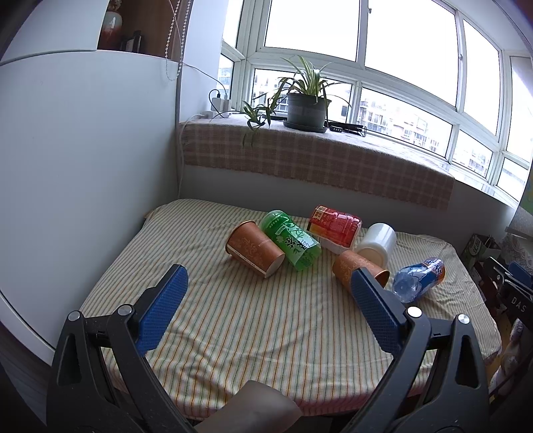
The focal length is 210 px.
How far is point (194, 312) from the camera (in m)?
0.250
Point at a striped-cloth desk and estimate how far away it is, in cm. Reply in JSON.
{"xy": [253, 320], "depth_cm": 25.6}
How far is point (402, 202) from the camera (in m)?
0.551
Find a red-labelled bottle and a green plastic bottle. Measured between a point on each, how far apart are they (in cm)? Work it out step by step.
Red-labelled bottle: at (335, 222), depth ≈ 36.8 cm
Green plastic bottle: at (291, 240), depth ≈ 34.2 cm
Offset in the image plane ≈ 8.9 cm
Depth offset = 36.8 - 34.2 = 2.6 cm
Straight-line distance = sqrt(offset in the image plane^2 + depth offset^2) = sqrt(8.9^2 + 2.6^2) = 9.3 cm
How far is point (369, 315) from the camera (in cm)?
8.1
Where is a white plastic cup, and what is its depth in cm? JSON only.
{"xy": [378, 240], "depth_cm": 33.4}
